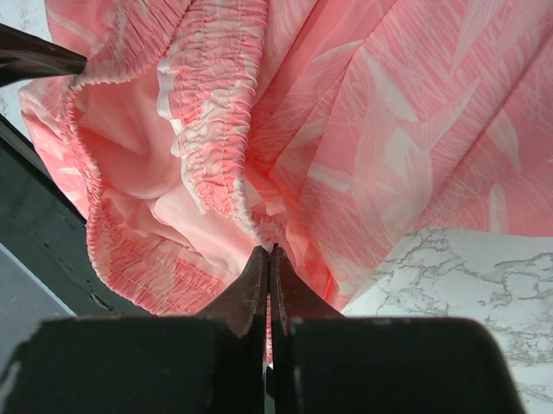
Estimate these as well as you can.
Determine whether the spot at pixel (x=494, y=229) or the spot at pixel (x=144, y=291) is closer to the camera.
spot at pixel (x=494, y=229)
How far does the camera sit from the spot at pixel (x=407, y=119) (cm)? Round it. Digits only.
16
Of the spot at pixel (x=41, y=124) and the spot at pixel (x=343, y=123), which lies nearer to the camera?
spot at pixel (x=343, y=123)
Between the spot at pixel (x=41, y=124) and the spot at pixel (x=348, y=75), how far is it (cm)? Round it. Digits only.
20
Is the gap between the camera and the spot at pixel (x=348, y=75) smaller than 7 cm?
no
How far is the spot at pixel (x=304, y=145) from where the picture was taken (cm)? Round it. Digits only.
19
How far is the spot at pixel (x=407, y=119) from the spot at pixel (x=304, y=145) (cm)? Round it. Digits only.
6
